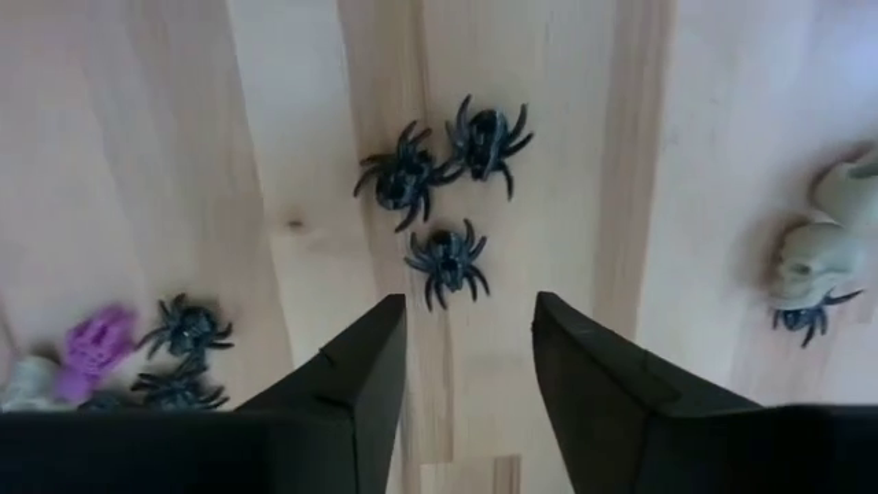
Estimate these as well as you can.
**Suppose someone pokes the pale skull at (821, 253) so it slides right in the picture; does it go toward the centre or away from the centre of the frame?**
Away from the centre.

**Sweeping a vertical line from the image's left edge toward its right, would it reach the black spider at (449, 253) before the pale skull?**
Yes.

